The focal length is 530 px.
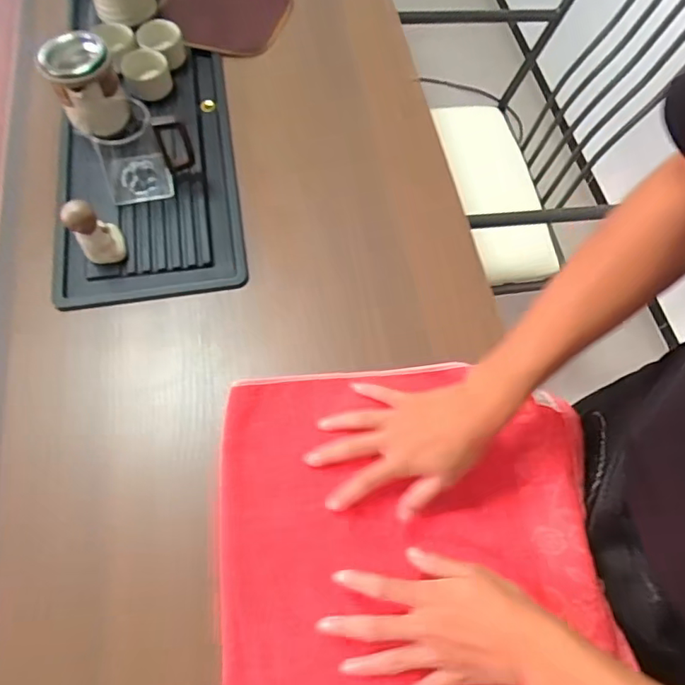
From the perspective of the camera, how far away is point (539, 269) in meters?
0.991

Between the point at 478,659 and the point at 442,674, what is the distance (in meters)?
0.048

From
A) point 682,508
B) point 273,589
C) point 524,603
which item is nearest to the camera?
point 682,508

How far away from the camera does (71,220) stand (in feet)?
1.911

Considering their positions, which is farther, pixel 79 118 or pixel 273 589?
pixel 79 118

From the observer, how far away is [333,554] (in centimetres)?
50.0

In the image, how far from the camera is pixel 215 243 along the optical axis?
0.667 m

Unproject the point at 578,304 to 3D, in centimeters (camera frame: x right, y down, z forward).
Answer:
(17.7, -2.9, 40.1)

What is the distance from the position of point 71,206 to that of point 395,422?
419 millimetres

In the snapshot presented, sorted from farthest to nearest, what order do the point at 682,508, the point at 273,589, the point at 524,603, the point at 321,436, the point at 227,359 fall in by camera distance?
1. the point at 227,359
2. the point at 321,436
3. the point at 273,589
4. the point at 524,603
5. the point at 682,508

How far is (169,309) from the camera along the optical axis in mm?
624

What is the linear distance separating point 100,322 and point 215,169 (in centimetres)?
27.2

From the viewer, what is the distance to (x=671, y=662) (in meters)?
0.446

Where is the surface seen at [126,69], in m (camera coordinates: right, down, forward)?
(-0.305, -0.386, 0.756)

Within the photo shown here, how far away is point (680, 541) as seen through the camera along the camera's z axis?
0.332 metres

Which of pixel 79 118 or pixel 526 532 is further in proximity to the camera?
pixel 79 118

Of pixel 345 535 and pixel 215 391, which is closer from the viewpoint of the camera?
pixel 345 535

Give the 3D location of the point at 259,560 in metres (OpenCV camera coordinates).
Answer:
(-0.077, 0.202, 0.495)

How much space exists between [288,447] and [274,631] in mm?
164

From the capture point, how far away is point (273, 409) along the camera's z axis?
21.86 inches

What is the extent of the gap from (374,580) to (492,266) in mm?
686

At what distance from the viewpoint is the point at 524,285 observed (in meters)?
1.017

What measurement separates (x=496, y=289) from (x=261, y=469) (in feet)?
2.173
